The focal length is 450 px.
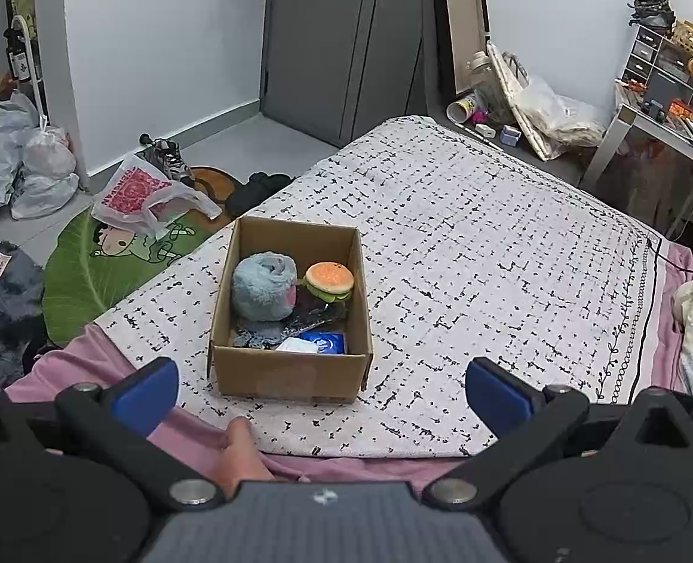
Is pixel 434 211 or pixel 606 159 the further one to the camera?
pixel 606 159

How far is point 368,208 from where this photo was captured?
72.1 cm

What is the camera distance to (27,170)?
1144 millimetres

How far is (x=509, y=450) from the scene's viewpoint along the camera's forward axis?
0.240 ft

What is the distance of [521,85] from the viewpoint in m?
1.055

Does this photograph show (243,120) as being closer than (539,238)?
No

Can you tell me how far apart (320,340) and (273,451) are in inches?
5.27

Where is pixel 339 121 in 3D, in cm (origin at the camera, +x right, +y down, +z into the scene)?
(-2.7, -64.8, 172.1)

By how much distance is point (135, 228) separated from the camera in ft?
3.960

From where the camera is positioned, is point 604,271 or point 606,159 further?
point 606,159

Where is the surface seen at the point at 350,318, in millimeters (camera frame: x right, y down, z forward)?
(5, 42, 503)

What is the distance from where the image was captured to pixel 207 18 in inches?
53.32

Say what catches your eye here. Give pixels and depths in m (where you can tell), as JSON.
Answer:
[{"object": "white patterned blanket", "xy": [477, 245], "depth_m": 0.686}, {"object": "burger plush", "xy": [329, 280], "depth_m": 0.503}, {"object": "open cardboard box", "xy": [289, 373], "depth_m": 0.419}, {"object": "blue-grey plush toy", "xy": [262, 287], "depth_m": 0.463}, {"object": "blue packet", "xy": [326, 342]}]

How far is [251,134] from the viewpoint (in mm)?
1767

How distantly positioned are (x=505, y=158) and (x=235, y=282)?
71.5 centimetres

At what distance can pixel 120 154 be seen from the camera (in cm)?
138.0

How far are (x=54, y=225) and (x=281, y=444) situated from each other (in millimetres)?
1210

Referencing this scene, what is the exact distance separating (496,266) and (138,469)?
64.8 centimetres
